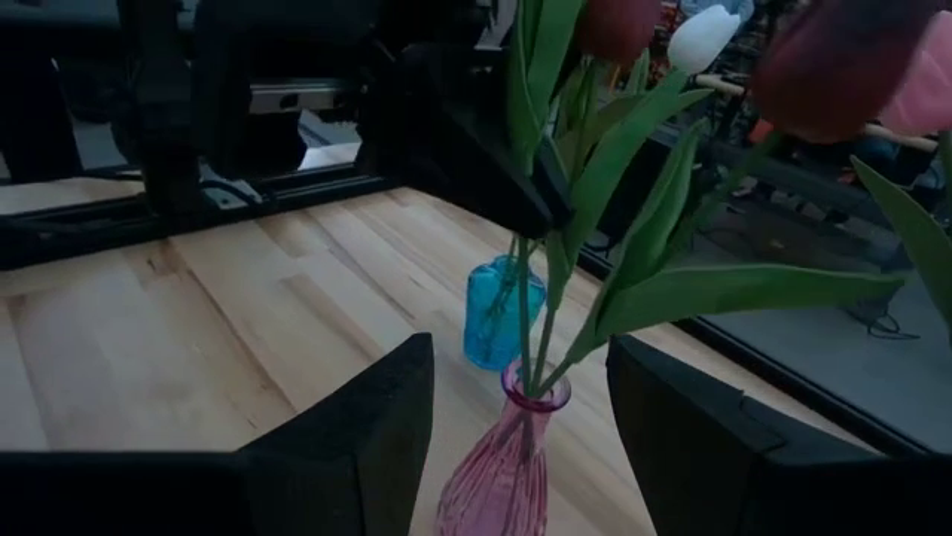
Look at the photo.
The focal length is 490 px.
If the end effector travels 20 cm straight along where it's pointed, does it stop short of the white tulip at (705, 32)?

yep

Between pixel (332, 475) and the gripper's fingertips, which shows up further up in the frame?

the gripper's fingertips

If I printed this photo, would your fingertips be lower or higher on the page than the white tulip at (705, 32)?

lower

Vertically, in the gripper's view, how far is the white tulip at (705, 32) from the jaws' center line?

up by 9.2 cm

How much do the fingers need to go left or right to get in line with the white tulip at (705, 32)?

right by 13.9 cm

